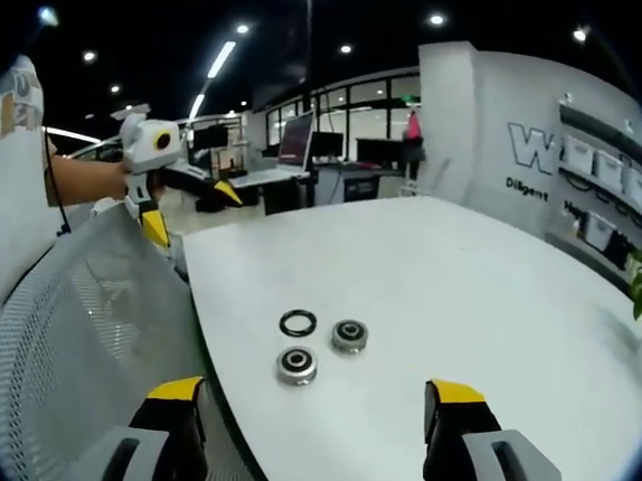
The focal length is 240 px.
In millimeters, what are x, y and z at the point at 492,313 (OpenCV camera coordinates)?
(283, 111, 298)

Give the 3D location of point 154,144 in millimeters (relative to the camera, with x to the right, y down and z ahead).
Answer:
(-201, -124, 221)

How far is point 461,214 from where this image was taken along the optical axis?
87.8 cm

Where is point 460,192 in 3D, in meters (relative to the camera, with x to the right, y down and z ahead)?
(1.219, -0.446, 1.795)

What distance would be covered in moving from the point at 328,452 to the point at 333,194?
2021mm

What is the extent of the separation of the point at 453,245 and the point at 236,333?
549mm

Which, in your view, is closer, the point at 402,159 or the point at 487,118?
the point at 487,118

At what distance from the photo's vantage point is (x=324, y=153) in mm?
2483

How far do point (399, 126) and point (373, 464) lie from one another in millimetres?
3341

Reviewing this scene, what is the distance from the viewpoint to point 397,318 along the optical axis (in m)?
0.300

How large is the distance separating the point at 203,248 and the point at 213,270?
0.380 feet

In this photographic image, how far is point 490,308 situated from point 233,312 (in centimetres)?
41.1

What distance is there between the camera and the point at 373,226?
2.131ft

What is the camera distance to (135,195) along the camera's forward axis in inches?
8.24

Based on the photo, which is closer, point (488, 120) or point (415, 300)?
point (415, 300)

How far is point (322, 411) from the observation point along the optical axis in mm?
176

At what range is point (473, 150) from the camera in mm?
1640

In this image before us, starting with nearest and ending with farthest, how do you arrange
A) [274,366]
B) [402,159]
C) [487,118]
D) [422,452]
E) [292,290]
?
[422,452] → [274,366] → [292,290] → [487,118] → [402,159]

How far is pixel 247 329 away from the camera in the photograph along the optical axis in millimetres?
275

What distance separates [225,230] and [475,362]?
613 millimetres

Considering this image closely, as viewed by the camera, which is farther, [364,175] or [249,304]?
[364,175]

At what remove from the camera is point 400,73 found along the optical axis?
2.476 m

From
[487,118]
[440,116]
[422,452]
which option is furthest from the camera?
[440,116]
